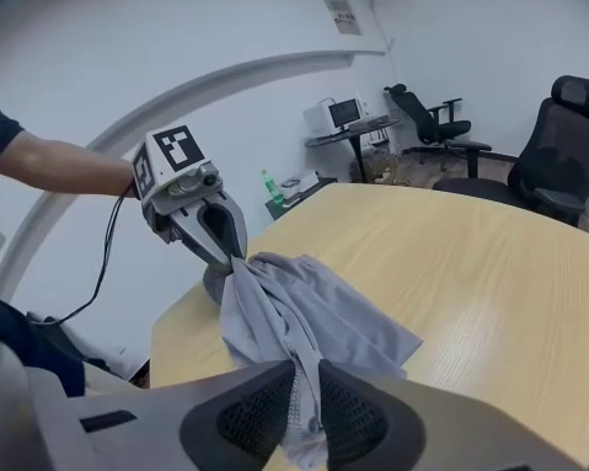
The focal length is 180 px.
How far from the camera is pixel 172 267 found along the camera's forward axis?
127.6 cm

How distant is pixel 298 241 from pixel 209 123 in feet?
4.70

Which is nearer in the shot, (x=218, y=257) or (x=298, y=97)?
(x=218, y=257)

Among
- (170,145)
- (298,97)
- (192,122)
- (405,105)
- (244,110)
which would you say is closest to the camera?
(170,145)

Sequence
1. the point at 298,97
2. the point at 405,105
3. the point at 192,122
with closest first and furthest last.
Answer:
the point at 192,122 → the point at 298,97 → the point at 405,105

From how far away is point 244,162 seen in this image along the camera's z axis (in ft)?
4.93

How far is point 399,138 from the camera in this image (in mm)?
2523

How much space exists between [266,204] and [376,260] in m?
1.38

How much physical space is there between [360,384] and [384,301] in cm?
13.8

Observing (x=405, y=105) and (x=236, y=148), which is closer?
(x=236, y=148)

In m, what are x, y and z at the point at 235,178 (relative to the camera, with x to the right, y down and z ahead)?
(-0.474, -0.463, 1.493)

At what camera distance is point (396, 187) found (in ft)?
1.22

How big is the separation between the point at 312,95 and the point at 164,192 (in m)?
2.07

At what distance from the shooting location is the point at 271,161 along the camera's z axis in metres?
1.63

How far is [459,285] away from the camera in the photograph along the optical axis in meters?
0.15

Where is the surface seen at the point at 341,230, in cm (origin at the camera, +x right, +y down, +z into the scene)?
(8.3, -1.0, 32.8)

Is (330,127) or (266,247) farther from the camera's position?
(330,127)

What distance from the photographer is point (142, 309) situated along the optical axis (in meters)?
1.16

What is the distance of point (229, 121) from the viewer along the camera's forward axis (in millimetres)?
1370

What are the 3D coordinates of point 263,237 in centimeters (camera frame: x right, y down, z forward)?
(-7.3, 0.5, 44.4)

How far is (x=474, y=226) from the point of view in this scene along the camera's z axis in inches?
7.96

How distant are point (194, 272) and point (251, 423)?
60.91 inches

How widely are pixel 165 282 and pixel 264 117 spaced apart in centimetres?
155.1
